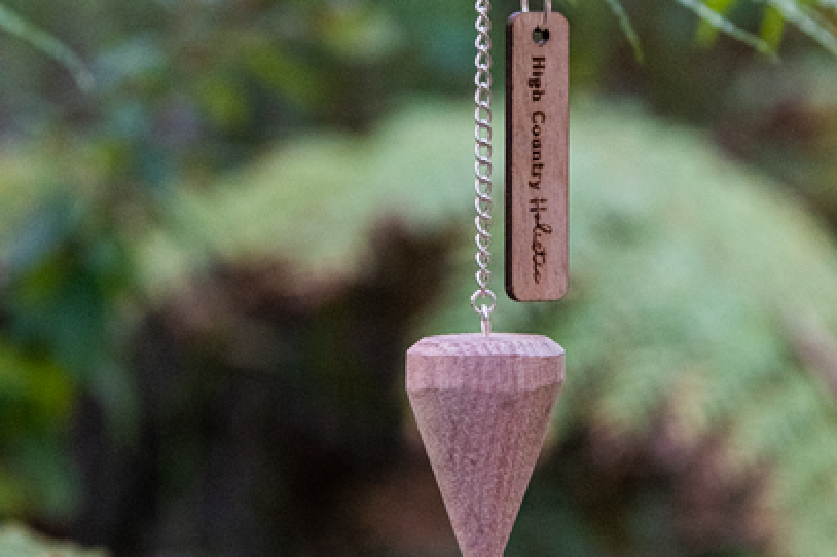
- What's the range from the camera to the wooden pendulum at (x=506, y=373) in centimeters? Round it. Format: JSON
- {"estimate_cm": 23}
- What is the depth value of the cone-shaped wooden pendant at (x=484, y=430) in centimeters? Round it. Format: JSON
- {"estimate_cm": 23}
- Estimate, in the real 3D scene, the distance from the point at (x=496, y=356) to the cone-shaped wooden pendant at (x=484, y=430). In centimeters, please. Round it. Format: JSON
- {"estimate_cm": 1}
- Looking at this photo, what's the depth of the point at (x=496, y=356) in centimeters? Round it. Format: JSON
- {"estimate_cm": 23}
- Can you tell how far the wooden tag at (x=537, y=155) is from the camera in centimeters? Round it. Format: JSON
- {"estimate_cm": 24}
- Please report the distance between the lens and the point at (x=529, y=407). In centimeters, please. Round it. Format: JSON
- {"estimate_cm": 23}
- distance from camera to the point at (x=463, y=364) in centimeters? Round it. Format: JSON
- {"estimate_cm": 23}
- How far is the wooden tag at (x=537, y=155) away from the wooden pendulum at (x=506, y=373) in centimeters? Round it. Format: JSON
- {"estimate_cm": 4}
